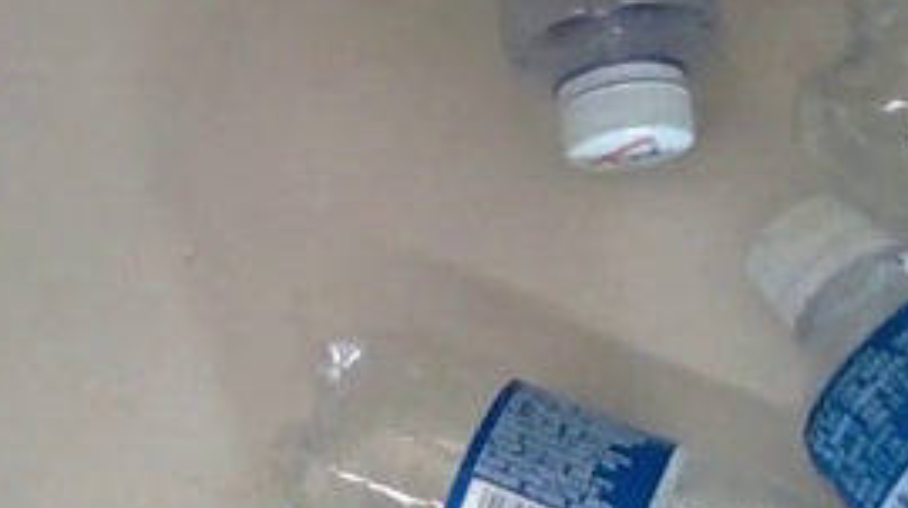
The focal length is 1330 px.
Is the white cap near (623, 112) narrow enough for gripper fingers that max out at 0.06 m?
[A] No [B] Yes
B
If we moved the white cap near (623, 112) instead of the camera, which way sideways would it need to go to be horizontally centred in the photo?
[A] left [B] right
A
